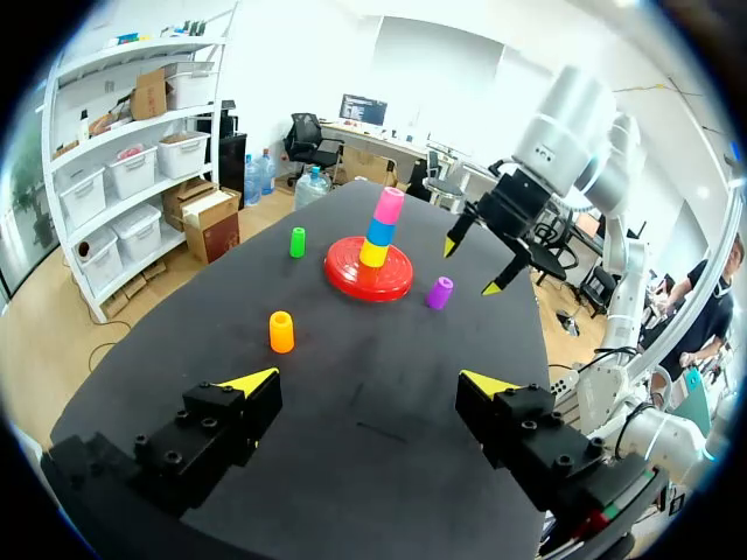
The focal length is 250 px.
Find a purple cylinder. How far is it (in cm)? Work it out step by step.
Pixel: (441, 291)
Edges: (433, 307), (448, 277)
Span in pixels = sqrt((448 - 433)^2 + (307 - 277)^2) = 34 px
Physical span: about 6.0 cm
Distance from the camera = focal length * physical span / span in pixels = 250 * 6.0 / 34 = 44.1 cm
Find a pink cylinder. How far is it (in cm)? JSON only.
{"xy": [392, 197], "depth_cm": 37.4}
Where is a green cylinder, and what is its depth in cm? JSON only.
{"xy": [299, 233], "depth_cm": 43.3}
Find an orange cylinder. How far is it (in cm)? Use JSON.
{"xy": [281, 321], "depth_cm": 28.7}
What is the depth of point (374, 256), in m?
0.440
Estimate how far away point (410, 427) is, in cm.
26.9
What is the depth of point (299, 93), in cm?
200.2
